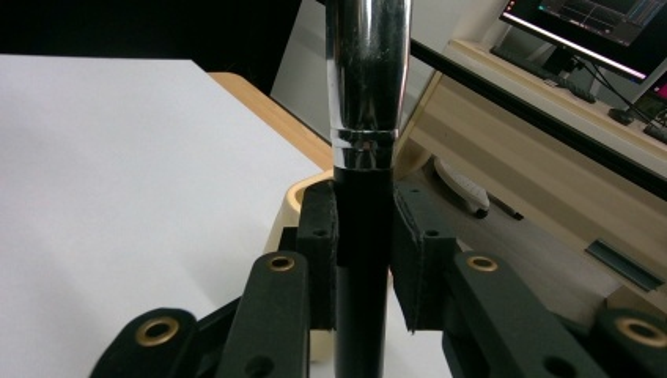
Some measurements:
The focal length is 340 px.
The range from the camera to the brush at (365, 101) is 7.9 centimetres.
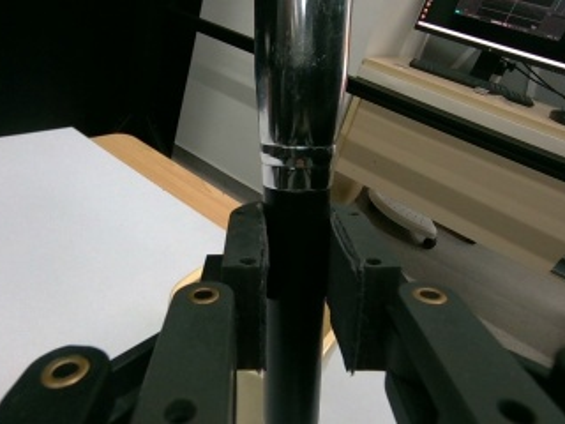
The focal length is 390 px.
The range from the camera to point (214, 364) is 5.3 centimetres.
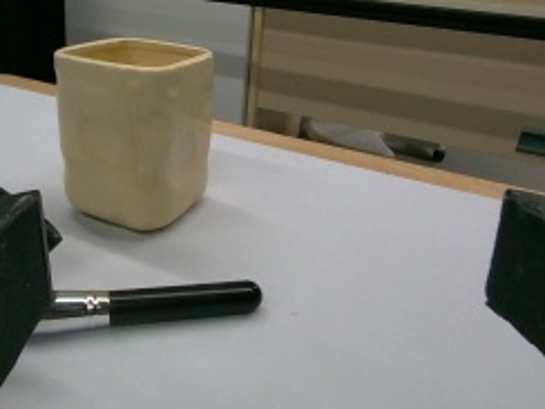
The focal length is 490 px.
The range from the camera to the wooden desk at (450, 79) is 136.3 centimetres.
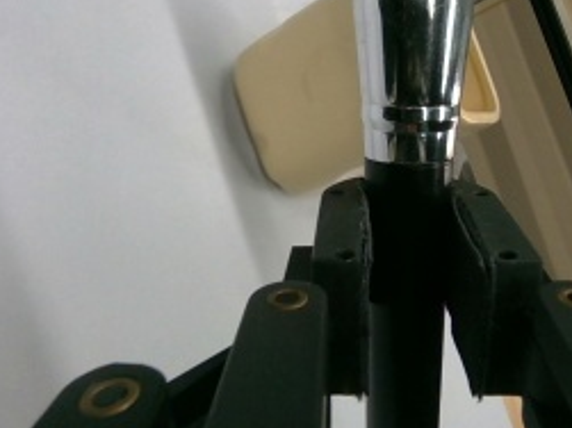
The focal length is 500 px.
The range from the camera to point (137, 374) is 6.5 centimetres.
